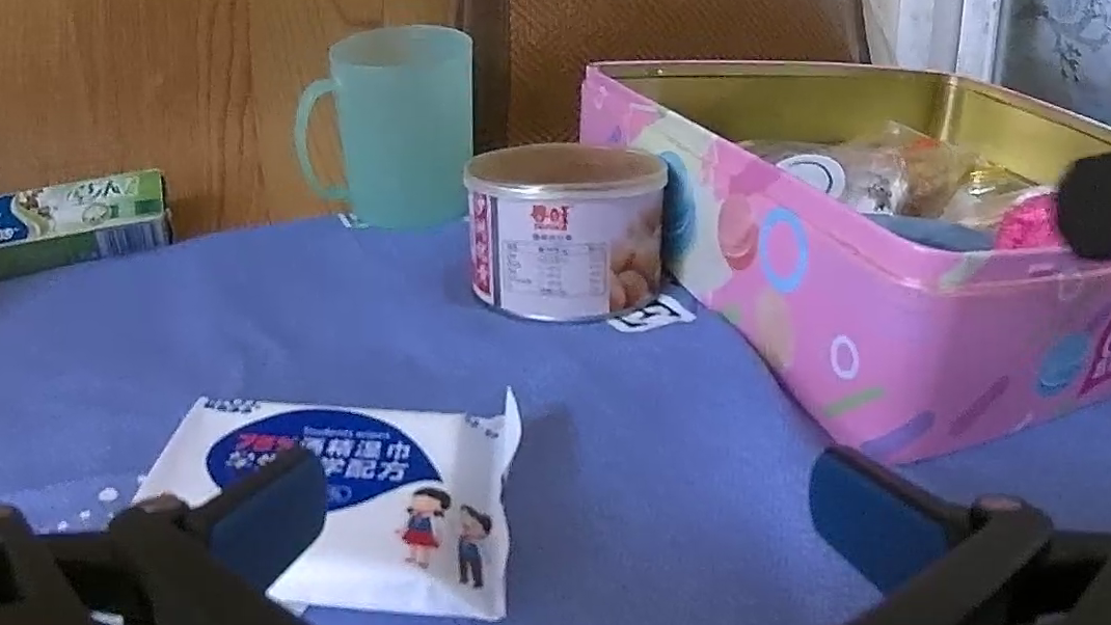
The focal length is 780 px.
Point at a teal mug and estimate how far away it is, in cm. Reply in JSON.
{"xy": [401, 83], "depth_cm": 37.6}
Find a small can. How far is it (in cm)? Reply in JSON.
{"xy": [562, 219], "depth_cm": 28.6}
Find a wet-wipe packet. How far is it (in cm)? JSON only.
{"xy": [412, 538], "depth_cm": 17.0}
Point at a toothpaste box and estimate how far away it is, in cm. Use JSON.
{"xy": [112, 214], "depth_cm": 35.9}
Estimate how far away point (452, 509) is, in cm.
18.2
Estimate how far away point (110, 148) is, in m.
0.41
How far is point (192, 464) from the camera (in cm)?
18.5
